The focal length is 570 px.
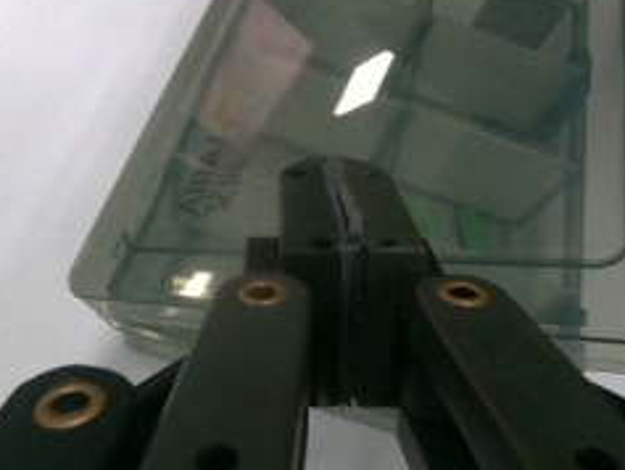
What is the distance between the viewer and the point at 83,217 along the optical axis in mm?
195

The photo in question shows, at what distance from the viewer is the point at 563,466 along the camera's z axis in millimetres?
52

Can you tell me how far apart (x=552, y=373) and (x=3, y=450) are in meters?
0.059

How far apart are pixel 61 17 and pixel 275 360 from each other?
0.220 metres

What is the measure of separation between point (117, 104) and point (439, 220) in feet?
0.423

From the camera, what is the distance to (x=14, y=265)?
0.182 m

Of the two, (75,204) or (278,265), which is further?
(75,204)

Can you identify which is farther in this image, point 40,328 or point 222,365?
point 40,328

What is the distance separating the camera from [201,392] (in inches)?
2.40

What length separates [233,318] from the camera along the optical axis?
75mm

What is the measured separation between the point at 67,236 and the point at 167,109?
60 millimetres

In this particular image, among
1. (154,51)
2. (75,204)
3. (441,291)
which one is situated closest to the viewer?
(441,291)

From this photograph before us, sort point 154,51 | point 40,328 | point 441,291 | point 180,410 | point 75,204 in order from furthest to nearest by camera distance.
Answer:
point 154,51
point 75,204
point 40,328
point 441,291
point 180,410

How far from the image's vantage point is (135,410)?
64 mm

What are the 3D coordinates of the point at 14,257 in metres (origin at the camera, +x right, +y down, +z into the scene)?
(-0.097, 0.007, 0.183)

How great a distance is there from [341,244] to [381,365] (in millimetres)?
21

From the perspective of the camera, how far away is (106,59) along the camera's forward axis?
0.229m

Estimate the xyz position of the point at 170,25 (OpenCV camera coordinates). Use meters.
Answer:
(-0.061, -0.089, 0.245)

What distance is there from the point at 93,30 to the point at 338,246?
0.191m

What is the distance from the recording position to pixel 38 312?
17.7cm

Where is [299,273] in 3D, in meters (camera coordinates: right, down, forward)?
(-0.002, 0.006, 0.090)

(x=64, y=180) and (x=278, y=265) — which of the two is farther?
(x=64, y=180)

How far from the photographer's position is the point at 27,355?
170mm
